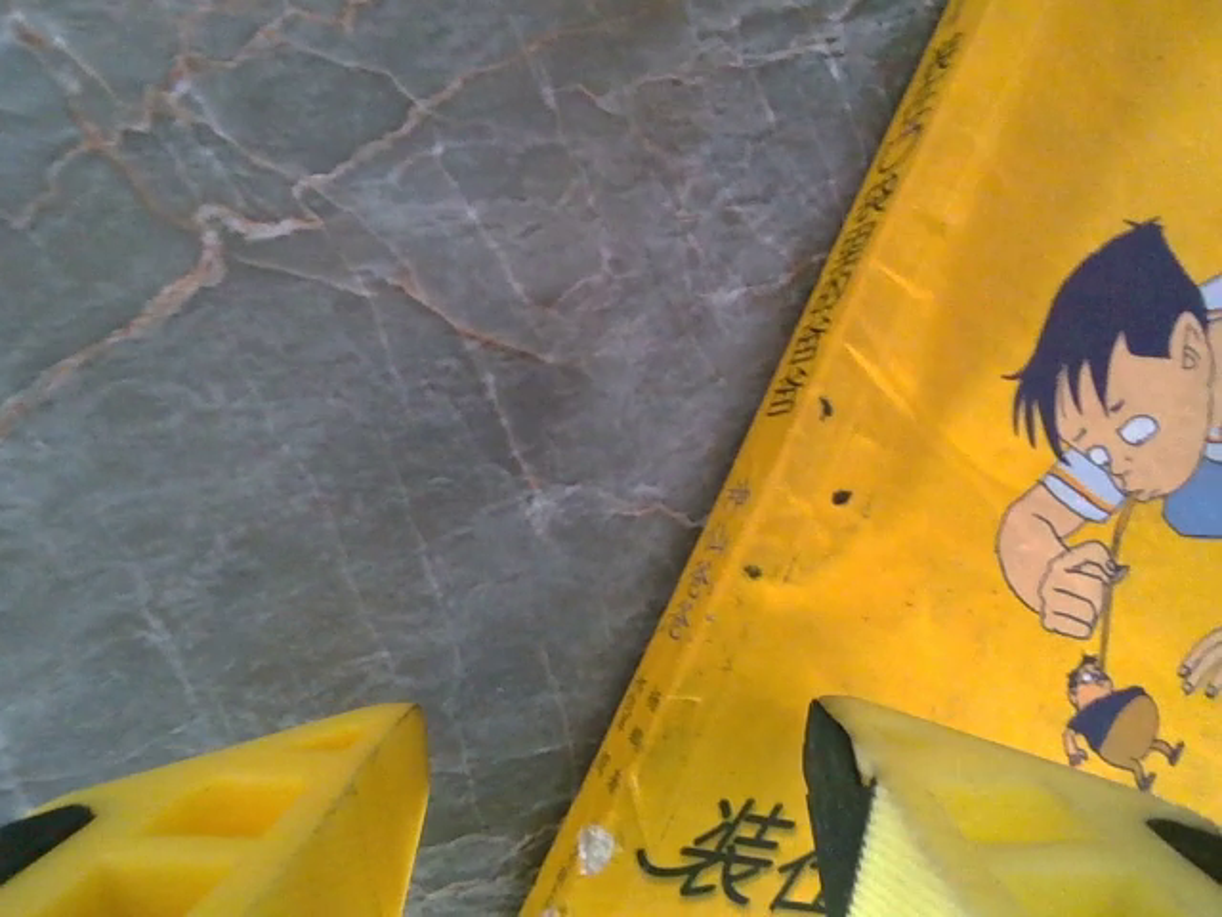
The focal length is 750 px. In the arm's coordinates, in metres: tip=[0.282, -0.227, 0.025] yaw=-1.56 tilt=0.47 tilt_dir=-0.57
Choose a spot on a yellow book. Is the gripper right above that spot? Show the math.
Yellow book: at (955, 383)
Where the gripper would land: (586, 698)
Offset right in the picture ~ 0.048 m
Offset up in the picture ~ 0.043 m
Picture right, in the arm's axes = (cos(yaw), sin(yaw)) = (cos(-1.56), sin(-1.56)) = (0.011, -1.000)
Picture up, in the arm's axes = (-sin(yaw), cos(yaw)) = (1.000, 0.011)
Move = offset right * picture right + offset up * picture up = 0.048 * (0.011, -1.000) + 0.043 * (1.000, 0.011) = (0.044, -0.048) m
Goal = tip + move = (0.282, -0.227) + (0.044, -0.048) = (0.326, -0.275) m
Length of the move = sqrt(0.044**2 + (-0.048)**2) = 0.065 m
Lined up (within 0.02 m)? 0.065 >= 0.02, so no
